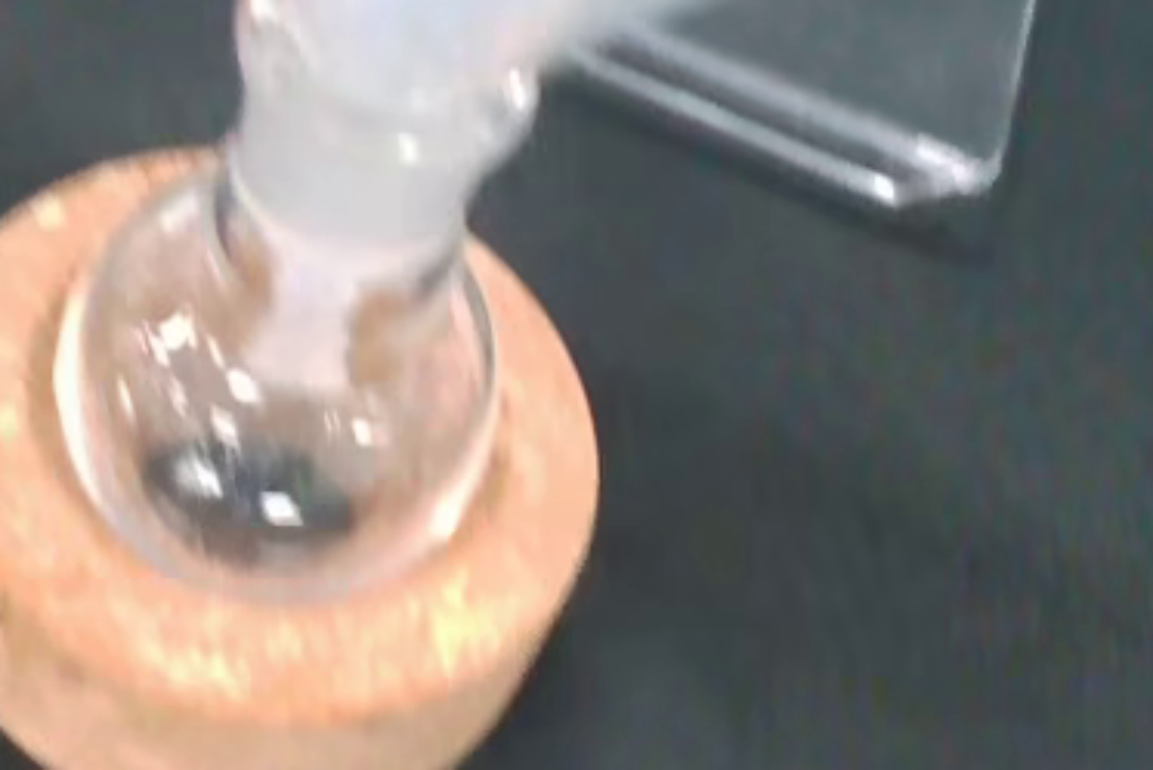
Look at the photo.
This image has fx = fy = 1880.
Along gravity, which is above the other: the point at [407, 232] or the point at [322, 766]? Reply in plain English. It's the point at [407, 232].
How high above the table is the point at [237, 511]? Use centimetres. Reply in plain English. It's 3.4 cm up.
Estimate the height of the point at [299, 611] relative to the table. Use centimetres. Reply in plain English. It's 2.9 cm up.
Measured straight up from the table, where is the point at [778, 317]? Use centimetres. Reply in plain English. It's 0.0 cm up.
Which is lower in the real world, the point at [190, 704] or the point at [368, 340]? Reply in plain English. The point at [190, 704] is lower.
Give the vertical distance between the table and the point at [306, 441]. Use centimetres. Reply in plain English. It's 4.0 cm up.
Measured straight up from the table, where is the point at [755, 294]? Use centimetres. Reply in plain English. It's 0.0 cm up.
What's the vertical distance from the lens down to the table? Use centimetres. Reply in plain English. It's 19.9 cm up.
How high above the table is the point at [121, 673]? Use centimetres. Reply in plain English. Its height is 2.8 cm.
